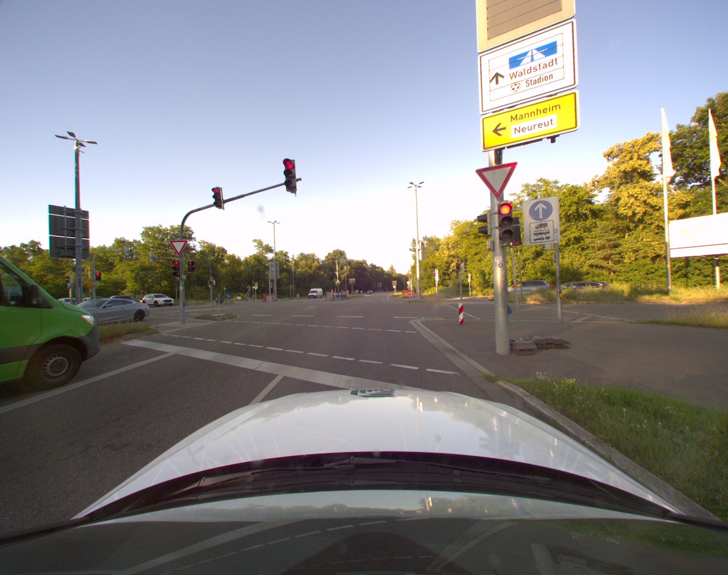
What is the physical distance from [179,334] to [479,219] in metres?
10.6

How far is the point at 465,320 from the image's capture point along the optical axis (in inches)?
445

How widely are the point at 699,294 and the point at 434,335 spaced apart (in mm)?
17051

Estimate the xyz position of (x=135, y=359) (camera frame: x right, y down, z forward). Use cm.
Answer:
(-528, 165, 616)

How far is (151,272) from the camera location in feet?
205

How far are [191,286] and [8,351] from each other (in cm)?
6957

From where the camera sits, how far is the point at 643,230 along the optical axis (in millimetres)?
33157

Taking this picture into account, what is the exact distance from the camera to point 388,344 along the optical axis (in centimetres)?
713

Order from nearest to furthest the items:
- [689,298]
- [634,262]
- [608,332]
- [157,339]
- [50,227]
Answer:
[608,332] → [157,339] → [689,298] → [50,227] → [634,262]

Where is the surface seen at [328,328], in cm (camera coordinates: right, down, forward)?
(-151, 157, 1011)

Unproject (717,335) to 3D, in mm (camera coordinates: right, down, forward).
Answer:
(8375, 1167, 6555)

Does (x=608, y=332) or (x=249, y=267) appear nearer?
(x=608, y=332)

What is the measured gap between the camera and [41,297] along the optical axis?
4.05m

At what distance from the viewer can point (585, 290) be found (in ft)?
55.4

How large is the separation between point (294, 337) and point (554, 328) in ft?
26.5

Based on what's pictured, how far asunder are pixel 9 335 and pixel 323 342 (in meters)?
5.37

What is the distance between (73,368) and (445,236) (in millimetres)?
66931

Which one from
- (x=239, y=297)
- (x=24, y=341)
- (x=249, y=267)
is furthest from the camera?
(x=249, y=267)

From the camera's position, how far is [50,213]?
21.5 m

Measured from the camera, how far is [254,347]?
20.7ft

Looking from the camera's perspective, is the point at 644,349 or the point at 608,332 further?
the point at 608,332

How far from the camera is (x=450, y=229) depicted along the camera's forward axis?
68674 millimetres

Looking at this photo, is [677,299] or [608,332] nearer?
[608,332]
